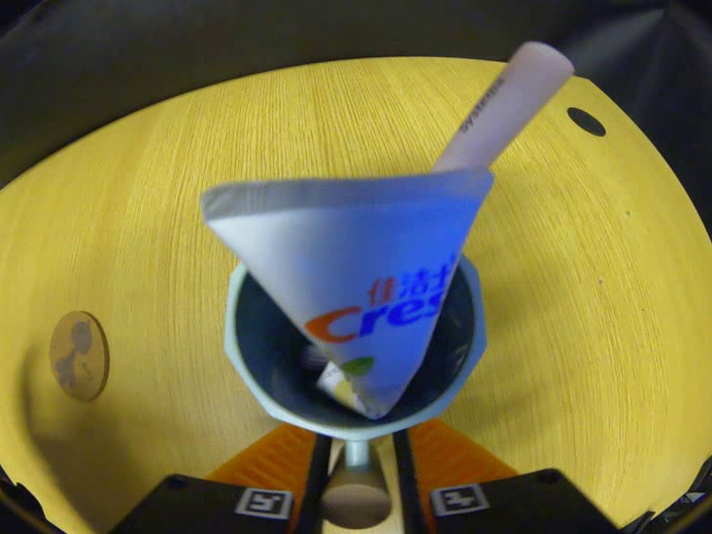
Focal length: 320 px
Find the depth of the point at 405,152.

About 22.6 cm

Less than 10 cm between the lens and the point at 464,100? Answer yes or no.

No

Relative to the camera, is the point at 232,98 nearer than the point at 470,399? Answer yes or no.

No

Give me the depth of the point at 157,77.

About 24.4 cm

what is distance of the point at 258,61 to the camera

About 27.5 cm

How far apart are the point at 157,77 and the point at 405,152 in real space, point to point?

About 31.7 cm

